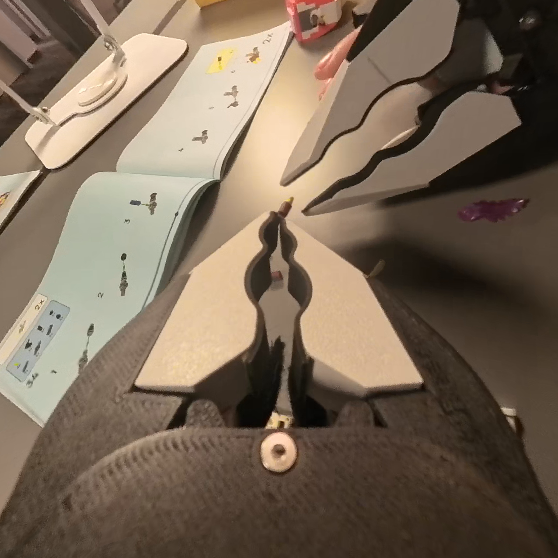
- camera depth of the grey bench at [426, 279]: 6 inches
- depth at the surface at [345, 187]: 6 inches
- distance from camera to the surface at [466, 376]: 3 inches
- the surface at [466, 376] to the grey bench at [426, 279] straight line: 3 inches
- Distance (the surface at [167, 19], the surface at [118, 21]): 6 inches
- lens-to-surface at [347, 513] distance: 2 inches
